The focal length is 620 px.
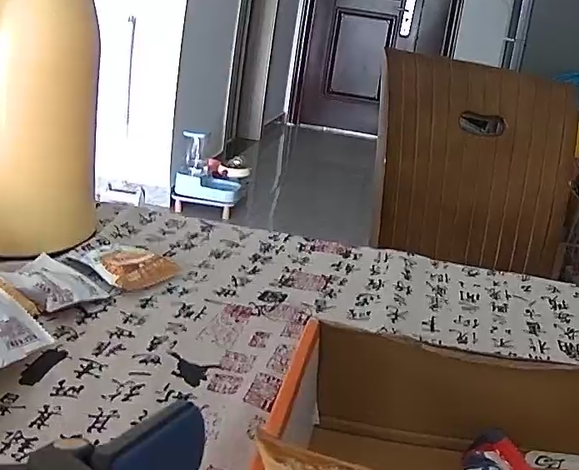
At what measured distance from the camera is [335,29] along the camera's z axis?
457.8cm

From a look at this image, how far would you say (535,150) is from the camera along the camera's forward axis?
1089mm

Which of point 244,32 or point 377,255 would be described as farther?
point 244,32

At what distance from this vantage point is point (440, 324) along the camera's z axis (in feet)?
1.585

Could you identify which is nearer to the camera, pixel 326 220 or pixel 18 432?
pixel 18 432

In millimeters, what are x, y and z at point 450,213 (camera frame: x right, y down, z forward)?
(289, -40, 1101)

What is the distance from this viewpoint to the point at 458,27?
437.8cm

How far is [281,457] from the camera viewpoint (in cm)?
21.2

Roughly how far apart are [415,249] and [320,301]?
0.645 meters

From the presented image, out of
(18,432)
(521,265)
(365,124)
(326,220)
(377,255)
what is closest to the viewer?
(18,432)

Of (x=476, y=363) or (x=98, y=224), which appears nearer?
(x=476, y=363)

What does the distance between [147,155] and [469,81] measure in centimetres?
196.0

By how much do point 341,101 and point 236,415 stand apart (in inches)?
177.90

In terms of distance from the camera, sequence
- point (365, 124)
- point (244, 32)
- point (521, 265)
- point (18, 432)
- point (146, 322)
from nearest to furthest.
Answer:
point (18, 432) → point (146, 322) → point (521, 265) → point (244, 32) → point (365, 124)

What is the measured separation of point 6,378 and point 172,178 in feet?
8.220

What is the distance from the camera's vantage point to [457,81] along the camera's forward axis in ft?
3.549

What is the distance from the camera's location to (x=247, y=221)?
2820 mm

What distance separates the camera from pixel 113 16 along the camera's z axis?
8.534ft

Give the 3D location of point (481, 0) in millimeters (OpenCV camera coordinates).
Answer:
(1380, -1774, 4263)

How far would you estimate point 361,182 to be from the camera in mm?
3546

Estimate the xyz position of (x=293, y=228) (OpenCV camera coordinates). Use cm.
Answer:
(1.8, -3.0, 279.5)

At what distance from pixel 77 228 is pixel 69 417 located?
245mm

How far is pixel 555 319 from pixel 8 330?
1.423 ft
